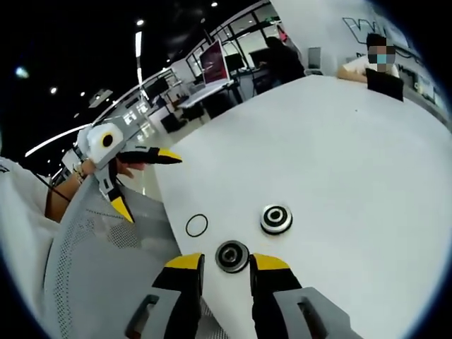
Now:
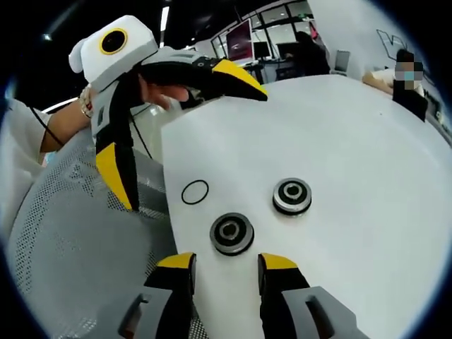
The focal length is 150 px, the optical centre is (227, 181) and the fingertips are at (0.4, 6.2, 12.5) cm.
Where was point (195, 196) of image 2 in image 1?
[198, 229]
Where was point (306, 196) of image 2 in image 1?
[287, 218]
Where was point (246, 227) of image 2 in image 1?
[242, 251]
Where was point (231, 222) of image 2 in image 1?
[230, 249]
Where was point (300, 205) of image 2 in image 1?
[282, 226]
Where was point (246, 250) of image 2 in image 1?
[244, 267]
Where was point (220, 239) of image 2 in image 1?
[223, 262]
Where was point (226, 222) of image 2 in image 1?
[226, 249]
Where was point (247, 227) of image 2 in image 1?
[243, 251]
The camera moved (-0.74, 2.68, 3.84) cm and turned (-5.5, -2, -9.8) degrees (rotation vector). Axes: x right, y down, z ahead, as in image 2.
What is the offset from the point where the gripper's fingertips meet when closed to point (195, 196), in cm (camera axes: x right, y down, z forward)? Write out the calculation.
In image 1: (198, 229)
Lens distortion: too large to triangulate
Depth ≈ 20.5 cm
Right of the camera = (x − centre x) × depth ÷ focal length = (195 − 227) × 20.5 ÷ 150 = -4.4 cm
Down from the camera = (y − centre y) × depth ÷ focal length = (196 − 181) × 20.5 ÷ 150 = 2.0 cm
Offset = (right, down, depth) − fingertips = (-4.4, 2.0, 20.5) − (0.4, 6.2, 12.5) = (-4.8, -4.2, 8.0) cm
Between the fingers? no
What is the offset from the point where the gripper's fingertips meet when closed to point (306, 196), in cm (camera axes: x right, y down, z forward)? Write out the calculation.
In image 1: (287, 218)
Lens distortion: too large to triangulate
Depth ≈ 13.5 cm
Right of the camera ≈ 8.0 cm
Down from the camera ≈ 1.5 cm
Offset = (right, down, depth) − fingertips = (8.0, 1.5, 13.5) − (0.4, 6.2, 12.5) = (7.6, -4.7, 1.0) cm
Between the fingers? no
